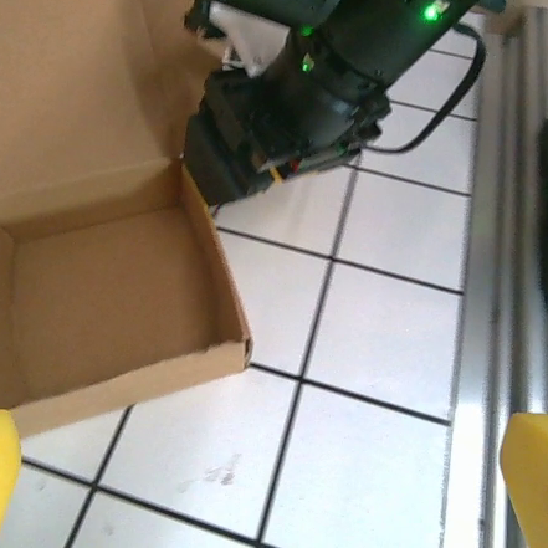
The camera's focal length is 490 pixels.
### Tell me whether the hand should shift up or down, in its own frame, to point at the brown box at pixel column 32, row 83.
up

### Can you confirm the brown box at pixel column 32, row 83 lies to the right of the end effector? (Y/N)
N

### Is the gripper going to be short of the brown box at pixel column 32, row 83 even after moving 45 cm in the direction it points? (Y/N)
N

